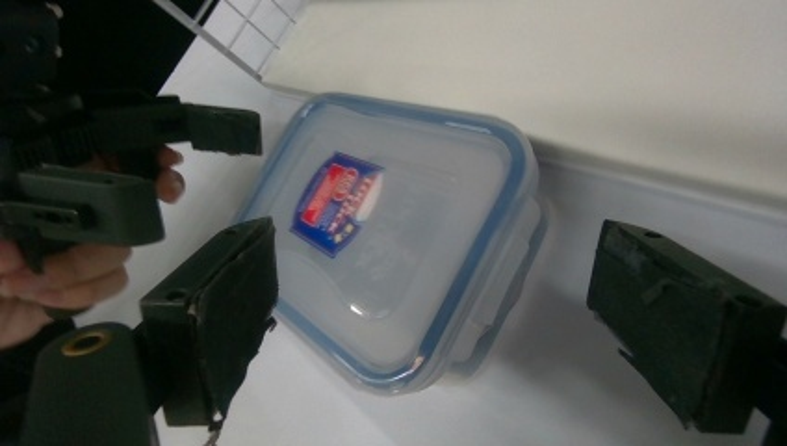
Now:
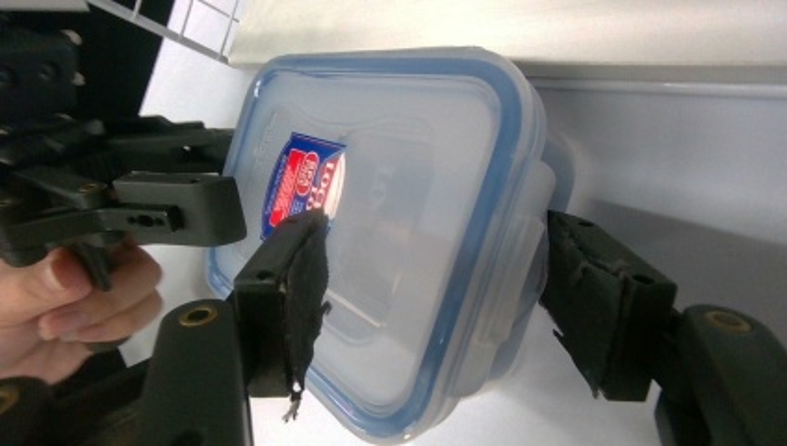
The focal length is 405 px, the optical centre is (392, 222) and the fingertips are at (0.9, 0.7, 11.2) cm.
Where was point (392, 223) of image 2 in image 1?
[417, 233]
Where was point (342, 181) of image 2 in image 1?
[377, 193]
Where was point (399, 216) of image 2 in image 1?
[424, 228]
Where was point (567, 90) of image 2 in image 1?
[548, 163]
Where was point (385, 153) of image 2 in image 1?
[419, 182]
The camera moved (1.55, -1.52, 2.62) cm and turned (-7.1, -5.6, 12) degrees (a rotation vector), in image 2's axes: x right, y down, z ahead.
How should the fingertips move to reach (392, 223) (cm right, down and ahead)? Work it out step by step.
Match in image 1: (417, 233)
Lens distortion: small
Without the rotation = (417, 233) rotated by (7.1, 5.6, -12) degrees = (454, 173)
Parallax in x = 454 − 392 = 62 px
Pixels from centre = 454 − 392 = 62 px
Depth = (focal length × move right − pixels from centre × move ahead) / parallax = (405 × 1.55 − 62 × 2.62) / 62 = (627.75 − 162.44) / 62 = 465.31 / 62 = 7.5 cm
Right of the camera = (x − centre x) × depth / focal length = (392 − 392) × 7.5 / 405 = 0.0 cm
Down from the camera = (y − centre y) × depth / focal length = (223 − 222) × 7.5 / 405 = 0.0 cm
Offset = (right, down, depth) − fingertips = (0.0, 0.0, 7.5) − (0.9, 0.7, 11.2) = (-0.9, -0.7, -3.7) cm
Between the fingers? maybe
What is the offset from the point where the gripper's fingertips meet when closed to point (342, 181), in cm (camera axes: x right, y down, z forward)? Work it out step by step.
Match in image 1: (377, 193)
Lens distortion: small
Without the rotation = (377, 193) rotated by (7.1, 5.6, -12) degrees = (405, 142)
Parallax in x = 405 − 342 = 63 px
Pixels from centre = 405 − 392 = 13 px
Depth = (focal length × move right − pixels from centre × move ahead) / parallax = (405 × 1.55 − 13 × 2.62) / 63 = (627.75 − 34.06) / 63 = 593.69 / 63 = 9.4 cm
Right of the camera = (x − centre x) × depth / focal length = (342 − 392) × 9.4 / 405 = -1.2 cm
Down from the camera = (y − centre y) × depth / focal length = (181 − 222) × 9.4 / 405 = -1.0 cm
Offset = (right, down, depth) − fingertips = (-1.2, -1.0, 9.4) − (0.9, 0.7, 11.2) = (-2.1, -1.7, -1.8) cm
Between the fingers? no
